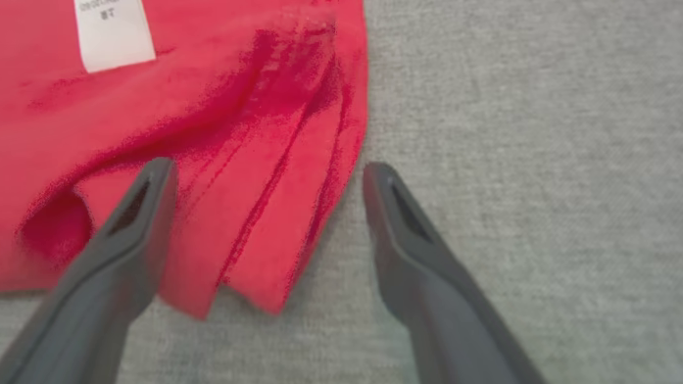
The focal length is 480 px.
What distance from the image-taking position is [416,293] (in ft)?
0.266

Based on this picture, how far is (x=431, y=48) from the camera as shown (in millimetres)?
152

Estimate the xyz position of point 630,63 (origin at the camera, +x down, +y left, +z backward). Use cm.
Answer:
(-3.6, -7.9, -13.9)

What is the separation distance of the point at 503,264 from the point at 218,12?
135mm

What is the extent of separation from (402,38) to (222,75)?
0.067 m

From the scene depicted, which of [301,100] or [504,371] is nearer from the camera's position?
[504,371]

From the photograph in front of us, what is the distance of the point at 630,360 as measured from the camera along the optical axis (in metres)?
0.103

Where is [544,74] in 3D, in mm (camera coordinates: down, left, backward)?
(-33, -57, -141)

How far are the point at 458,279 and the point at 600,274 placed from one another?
1.89 inches

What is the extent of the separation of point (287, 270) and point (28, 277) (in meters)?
0.069

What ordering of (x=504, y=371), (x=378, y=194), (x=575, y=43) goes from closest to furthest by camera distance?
(x=504, y=371), (x=378, y=194), (x=575, y=43)

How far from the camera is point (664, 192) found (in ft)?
0.390

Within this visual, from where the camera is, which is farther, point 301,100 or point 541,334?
point 301,100

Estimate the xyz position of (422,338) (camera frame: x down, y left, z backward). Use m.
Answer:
(0.022, -0.012, -0.078)

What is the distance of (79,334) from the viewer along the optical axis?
0.214ft

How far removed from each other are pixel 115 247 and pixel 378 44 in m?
0.110

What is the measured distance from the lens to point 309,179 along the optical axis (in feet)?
0.412

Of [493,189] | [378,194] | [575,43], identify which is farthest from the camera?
[575,43]

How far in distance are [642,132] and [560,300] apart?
5.0cm

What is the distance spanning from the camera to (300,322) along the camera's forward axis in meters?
0.112

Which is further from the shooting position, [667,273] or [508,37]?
[508,37]

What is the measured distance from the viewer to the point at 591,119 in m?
0.131

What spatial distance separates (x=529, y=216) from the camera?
0.119 m
